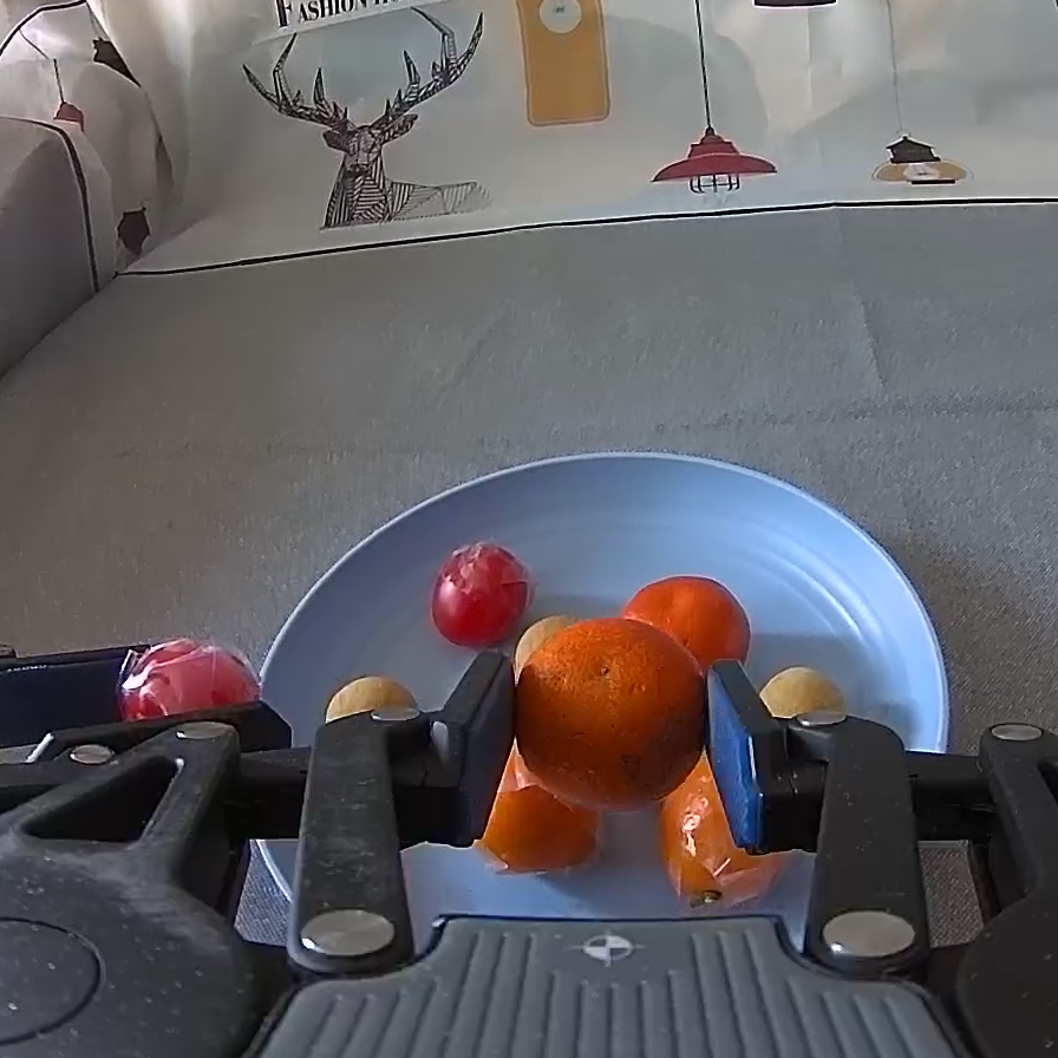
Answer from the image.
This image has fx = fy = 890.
Question: If a depth cutoff kept only the closer of the orange near (608,703) and the red fruit near (477,602), would the orange near (608,703) be kept? Return JSON.
Answer: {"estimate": "yes"}

Question: Assuming identical actual sizes, which would cover fewer pixels: the orange near (608,703) or the red fruit near (477,602)? Return JSON.
Answer: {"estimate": "the red fruit"}

